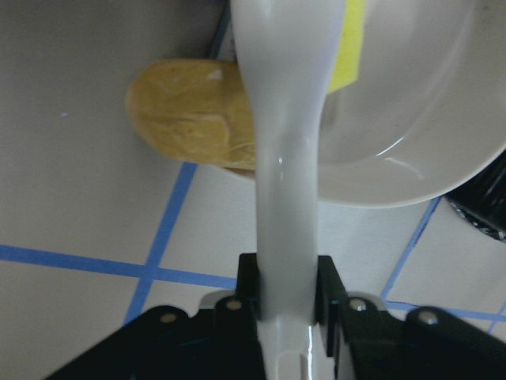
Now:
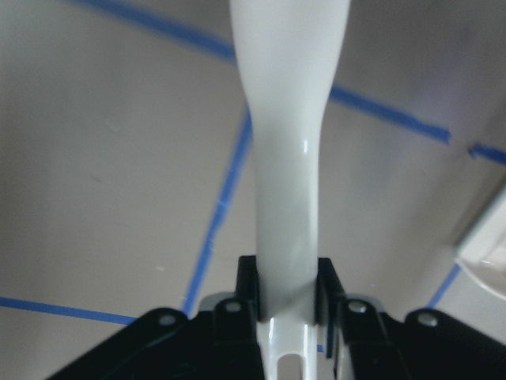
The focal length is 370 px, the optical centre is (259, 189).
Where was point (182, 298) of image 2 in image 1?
out of view
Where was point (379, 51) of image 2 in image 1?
out of view
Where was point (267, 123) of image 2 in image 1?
moved
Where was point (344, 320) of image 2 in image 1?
on the gripper
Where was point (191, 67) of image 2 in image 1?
out of view
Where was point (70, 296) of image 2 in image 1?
out of view
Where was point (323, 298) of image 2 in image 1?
on the gripper
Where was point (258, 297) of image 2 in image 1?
moved
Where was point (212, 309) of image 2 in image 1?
on the gripper
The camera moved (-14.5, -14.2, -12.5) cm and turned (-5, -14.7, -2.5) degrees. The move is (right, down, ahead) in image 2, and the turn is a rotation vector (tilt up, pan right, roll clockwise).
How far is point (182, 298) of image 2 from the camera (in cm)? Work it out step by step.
Match in image 1: out of view, so can't triangulate
Estimated depth ≈ 32.5 cm
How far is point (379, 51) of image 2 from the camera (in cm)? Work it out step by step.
Match in image 1: out of view, so can't triangulate
Estimated depth ≈ 24.8 cm
